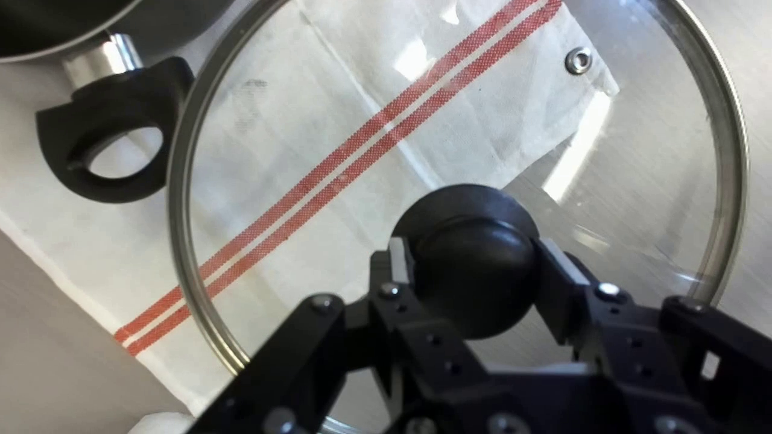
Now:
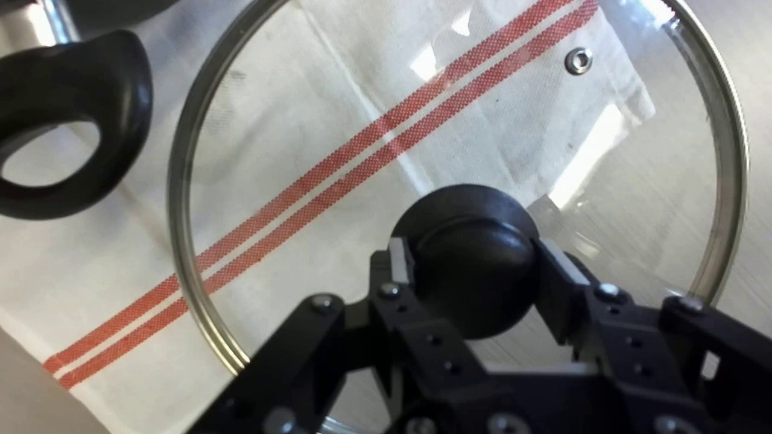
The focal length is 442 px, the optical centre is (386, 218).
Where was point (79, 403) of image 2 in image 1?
[144, 367]
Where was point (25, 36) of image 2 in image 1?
[103, 67]
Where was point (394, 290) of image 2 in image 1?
on the gripper
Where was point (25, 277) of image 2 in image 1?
[97, 263]
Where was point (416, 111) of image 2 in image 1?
[411, 103]
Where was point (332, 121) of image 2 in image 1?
[341, 116]
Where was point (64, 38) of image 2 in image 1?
[131, 66]
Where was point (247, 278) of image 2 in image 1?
[277, 254]
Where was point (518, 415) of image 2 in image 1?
on the gripper
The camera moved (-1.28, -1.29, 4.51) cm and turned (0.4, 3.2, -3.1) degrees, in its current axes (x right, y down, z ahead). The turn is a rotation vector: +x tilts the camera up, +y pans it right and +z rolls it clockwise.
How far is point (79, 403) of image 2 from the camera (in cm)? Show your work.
Match in image 1: (144, 367)
Lens distortion: small
With the camera's turn undone = (144, 367) rotated by (-0.4, -3.2, 3.1) degrees = (102, 361)
Shift in y = 361 - 403 = -42 px
Pixels from centre = 361 - 218 = 143 px
Depth = (focal length * move down - pixels from centre * move ahead) / shift = (442 * (-1.29) - 143 * 4.51) / (-42) = (-570.18 - 644.93) / (-42) = -1215.11 / (-42) = 28.9 cm
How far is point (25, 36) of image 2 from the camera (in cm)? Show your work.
Match in image 1: (103, 67)
Lens distortion: small
With the camera's turn undone = (103, 67) rotated by (-0.4, -3.2, 3.1) degrees = (77, 48)
Shift in x = 77 - 25 = 52 px
Pixels from centre = 77 - 386 = -309 px
Depth = (focal length * move right - pixels from centre * move ahead) / shift = (442 * (-1.28) - (-309) * 4.51) / 52 = (-565.76 - (-1393.59)) / 52 = 827.83 / 52 = 15.9 cm
